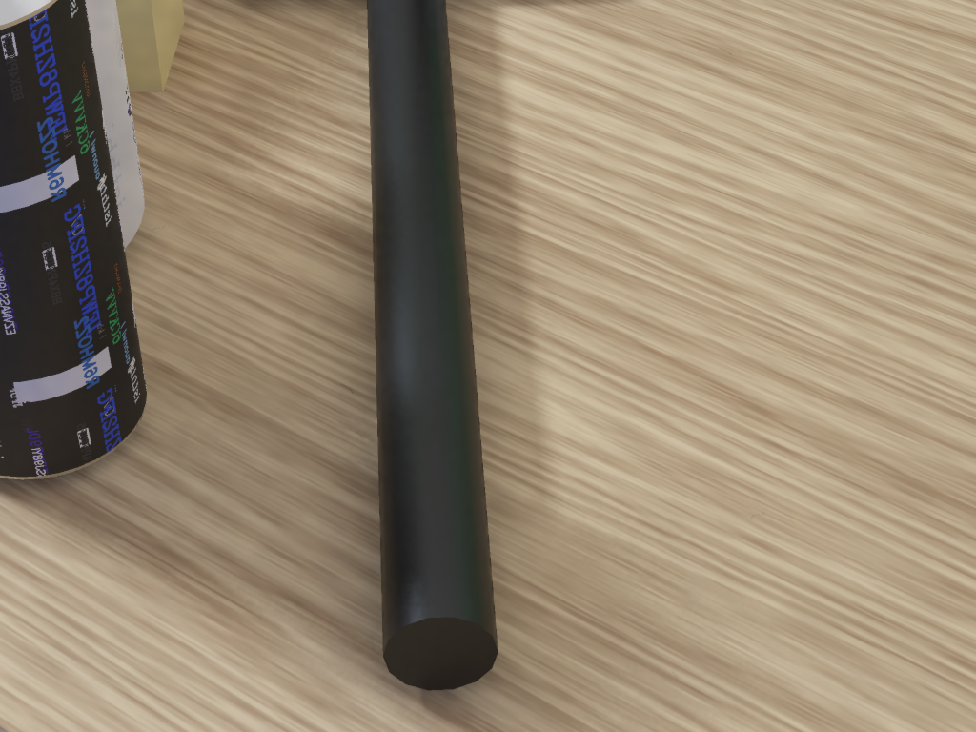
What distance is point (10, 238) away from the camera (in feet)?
1.41

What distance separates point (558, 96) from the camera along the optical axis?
1.989 ft

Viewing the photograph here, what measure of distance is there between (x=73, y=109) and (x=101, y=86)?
0.09 m

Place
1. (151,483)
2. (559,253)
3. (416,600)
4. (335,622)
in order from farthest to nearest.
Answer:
(559,253) > (151,483) > (335,622) > (416,600)

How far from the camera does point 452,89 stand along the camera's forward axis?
58.4 cm

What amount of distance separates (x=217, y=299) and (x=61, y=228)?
0.10m

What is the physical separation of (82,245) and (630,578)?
14.8 cm

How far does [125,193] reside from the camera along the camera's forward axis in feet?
1.75

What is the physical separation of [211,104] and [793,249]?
18.5 centimetres

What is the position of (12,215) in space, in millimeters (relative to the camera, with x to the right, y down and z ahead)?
(-103, -33, 425)

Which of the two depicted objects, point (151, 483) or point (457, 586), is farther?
point (151, 483)

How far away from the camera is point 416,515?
439 mm

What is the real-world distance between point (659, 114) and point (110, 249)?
0.682 ft

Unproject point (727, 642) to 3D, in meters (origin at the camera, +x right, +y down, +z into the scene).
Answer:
(0.054, 0.063, 0.444)

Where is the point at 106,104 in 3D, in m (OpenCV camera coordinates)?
(-0.100, -0.068, 0.511)

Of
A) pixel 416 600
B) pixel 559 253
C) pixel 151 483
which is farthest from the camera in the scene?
pixel 559 253

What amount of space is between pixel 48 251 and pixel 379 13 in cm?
19.6

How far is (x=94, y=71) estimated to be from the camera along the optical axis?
0.43m

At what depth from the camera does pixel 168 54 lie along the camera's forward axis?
0.61 metres

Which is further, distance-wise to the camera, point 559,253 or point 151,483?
point 559,253

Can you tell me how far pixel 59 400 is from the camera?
463mm

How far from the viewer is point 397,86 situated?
56.6 cm

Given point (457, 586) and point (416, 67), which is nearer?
point (457, 586)
